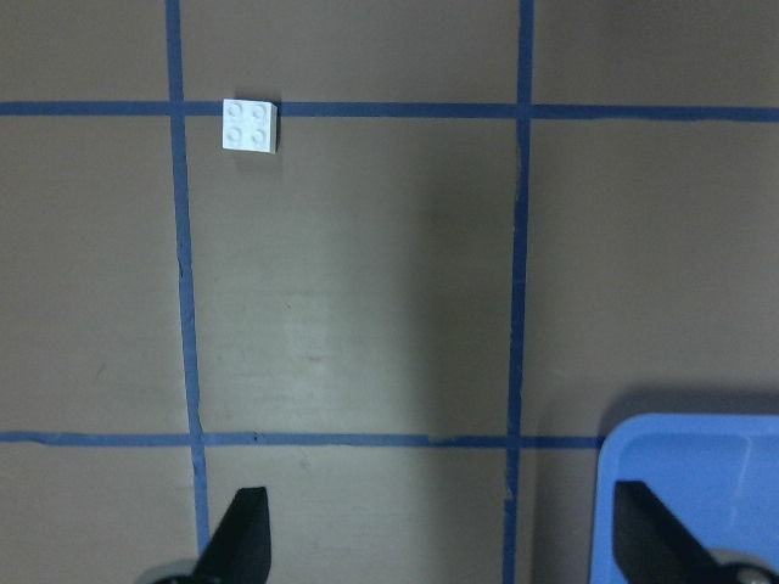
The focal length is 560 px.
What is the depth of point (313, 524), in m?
0.443
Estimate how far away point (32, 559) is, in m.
0.449
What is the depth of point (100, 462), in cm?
43.6
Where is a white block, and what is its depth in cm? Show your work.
Location: (247, 121)
Endpoints: (223, 124), (276, 127)
Apparent size = √((276 − 223)² + (127 − 124)²) = 53 px
True size ≈ 3.5 cm
Distance = focal length × true size / apparent size = 560 × 3.5 / 53 = 37.0 cm
